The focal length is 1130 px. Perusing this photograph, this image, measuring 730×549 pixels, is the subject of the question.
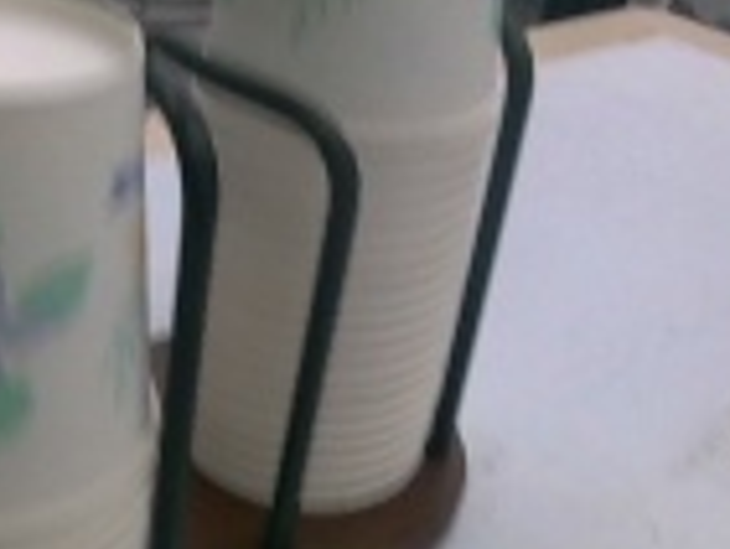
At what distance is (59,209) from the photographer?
0.566 feet

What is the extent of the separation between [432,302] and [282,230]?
4.7 centimetres

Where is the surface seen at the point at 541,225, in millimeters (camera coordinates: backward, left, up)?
(-475, -71, 20)

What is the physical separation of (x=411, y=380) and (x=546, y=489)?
6.9 centimetres

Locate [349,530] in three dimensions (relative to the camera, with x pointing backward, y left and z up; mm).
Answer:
(-288, 5, -65)

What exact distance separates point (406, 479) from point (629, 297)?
0.163 meters

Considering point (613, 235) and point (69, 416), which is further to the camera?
point (613, 235)

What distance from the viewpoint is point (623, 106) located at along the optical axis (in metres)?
0.613

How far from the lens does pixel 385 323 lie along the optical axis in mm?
270

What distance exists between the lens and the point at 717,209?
0.516 m

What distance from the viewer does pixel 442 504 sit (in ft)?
0.998

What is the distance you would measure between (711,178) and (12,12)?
0.424 metres

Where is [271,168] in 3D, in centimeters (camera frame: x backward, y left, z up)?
(-24.4, 2.1, 2.3)

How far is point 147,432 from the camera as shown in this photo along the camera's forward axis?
0.716 feet

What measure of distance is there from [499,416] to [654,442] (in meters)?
0.048

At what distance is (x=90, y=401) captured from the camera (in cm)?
19.5

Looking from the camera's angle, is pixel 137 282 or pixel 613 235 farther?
pixel 613 235

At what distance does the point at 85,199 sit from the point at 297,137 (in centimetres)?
7.2

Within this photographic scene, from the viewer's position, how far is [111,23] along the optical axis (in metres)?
0.188

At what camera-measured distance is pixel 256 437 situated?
276 mm
